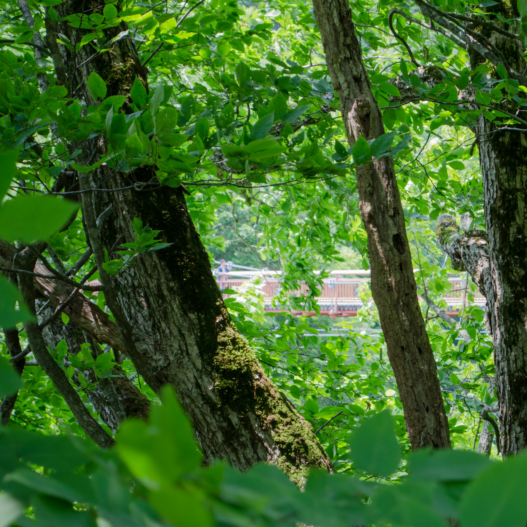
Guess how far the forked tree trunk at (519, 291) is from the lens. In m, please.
2.44 m
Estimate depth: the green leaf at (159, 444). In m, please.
0.66 m
